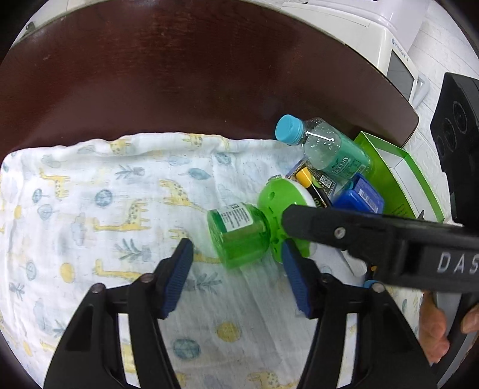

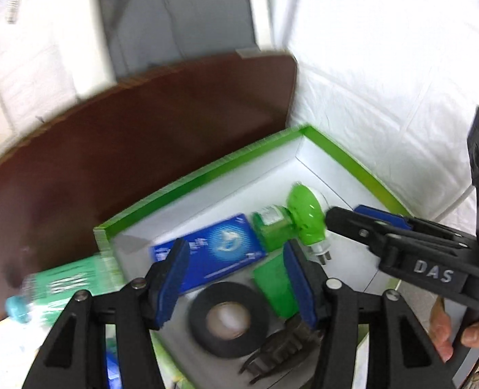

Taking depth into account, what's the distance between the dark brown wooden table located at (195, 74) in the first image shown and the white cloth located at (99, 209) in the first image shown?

~0.143 m.

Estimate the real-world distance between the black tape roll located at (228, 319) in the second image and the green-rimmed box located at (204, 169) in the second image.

~0.137 m.

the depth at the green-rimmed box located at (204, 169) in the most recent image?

~0.192 m.

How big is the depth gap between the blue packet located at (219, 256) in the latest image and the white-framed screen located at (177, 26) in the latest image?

~0.063 m.

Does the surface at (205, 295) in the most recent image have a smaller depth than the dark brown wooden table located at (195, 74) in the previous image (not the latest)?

No.

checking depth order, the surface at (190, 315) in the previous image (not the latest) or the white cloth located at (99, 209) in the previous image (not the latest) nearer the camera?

The surface at (190, 315) in the previous image (not the latest).

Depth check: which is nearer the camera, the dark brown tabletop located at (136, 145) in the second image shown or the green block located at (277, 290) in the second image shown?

The dark brown tabletop.

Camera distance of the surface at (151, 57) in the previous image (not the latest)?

~0.100 m.

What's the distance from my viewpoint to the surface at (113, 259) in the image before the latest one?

~0.110 m.

